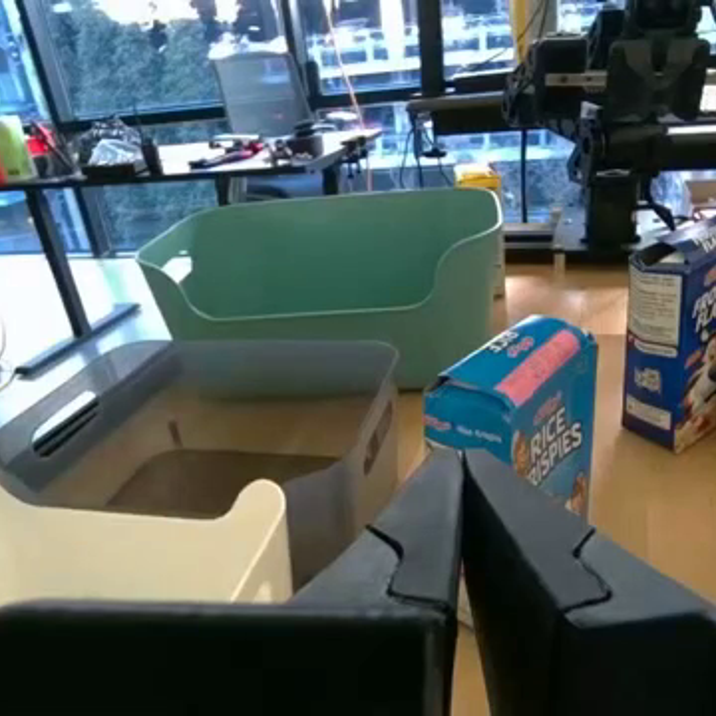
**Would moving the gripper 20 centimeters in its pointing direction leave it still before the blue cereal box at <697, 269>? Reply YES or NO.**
YES

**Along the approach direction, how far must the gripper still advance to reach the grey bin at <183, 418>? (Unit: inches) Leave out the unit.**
12.4

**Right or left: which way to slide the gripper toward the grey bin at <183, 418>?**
left

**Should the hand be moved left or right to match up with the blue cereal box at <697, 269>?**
right

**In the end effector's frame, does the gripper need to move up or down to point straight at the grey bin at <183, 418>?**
down

